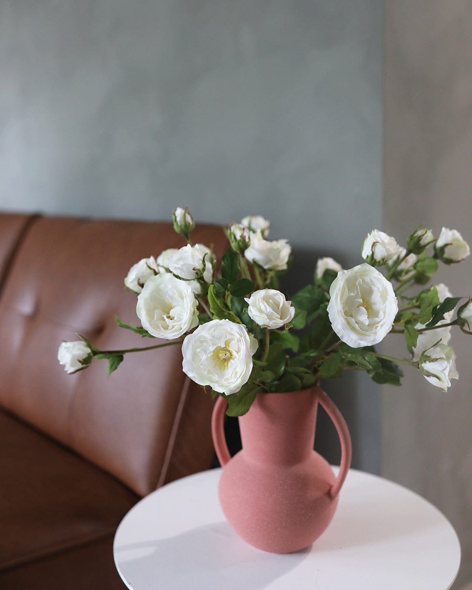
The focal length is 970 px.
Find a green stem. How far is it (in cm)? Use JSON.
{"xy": [136, 349], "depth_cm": 119.9}
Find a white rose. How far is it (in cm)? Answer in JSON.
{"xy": [362, 306], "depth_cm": 109.3}
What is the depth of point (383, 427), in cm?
159.6
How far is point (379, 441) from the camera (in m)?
1.601
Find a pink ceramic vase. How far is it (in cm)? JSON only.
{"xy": [280, 471], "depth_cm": 123.4}
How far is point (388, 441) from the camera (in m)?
1.610
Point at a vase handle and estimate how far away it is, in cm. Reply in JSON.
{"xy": [342, 439], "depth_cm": 124.8}
